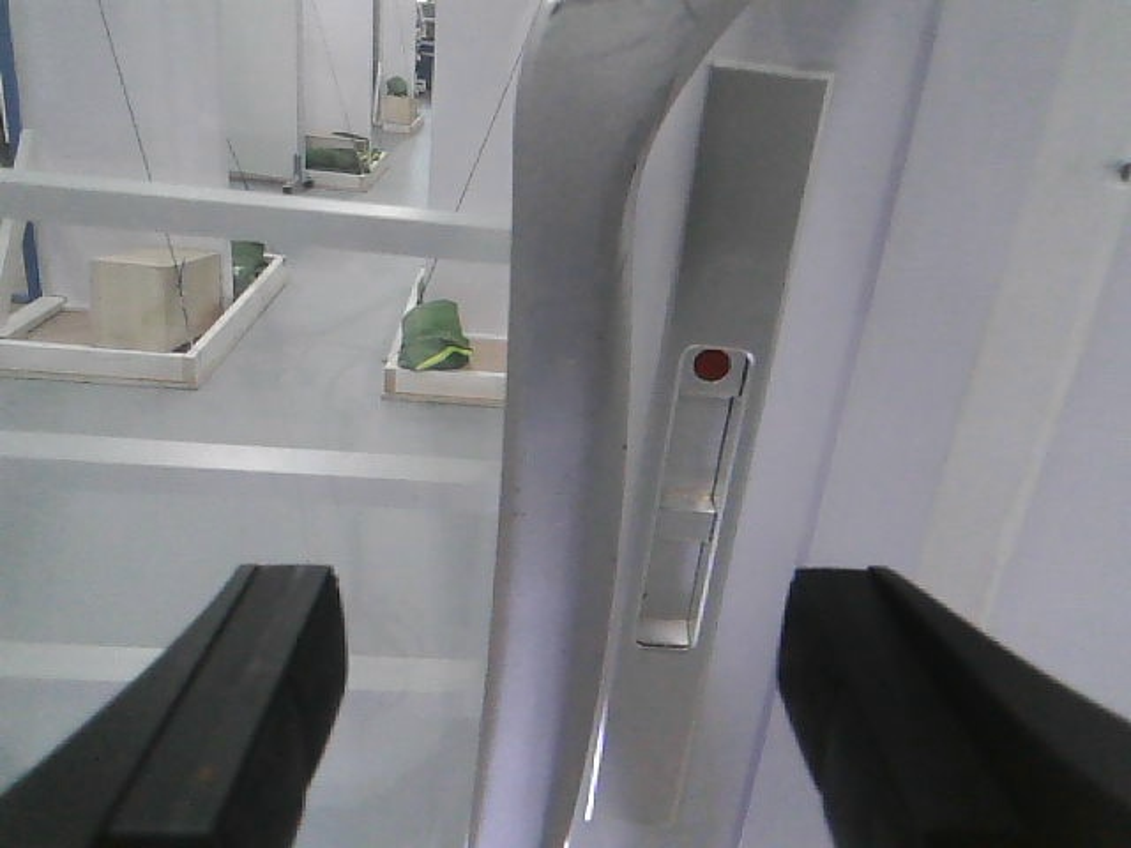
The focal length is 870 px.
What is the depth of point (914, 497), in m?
0.226
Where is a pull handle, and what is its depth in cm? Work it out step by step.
Pixel: (713, 375)
Edges: (660, 492), (725, 504)
Size in the image = √((725 - 660)² + (504 - 492)²) = 66 px
Actual size ≈ 1.7 cm
Depth = focal length × actual size / size in the image = 870 × 1.7 / 66 = 22.4 cm
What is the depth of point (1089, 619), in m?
0.245
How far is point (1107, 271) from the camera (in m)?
0.211
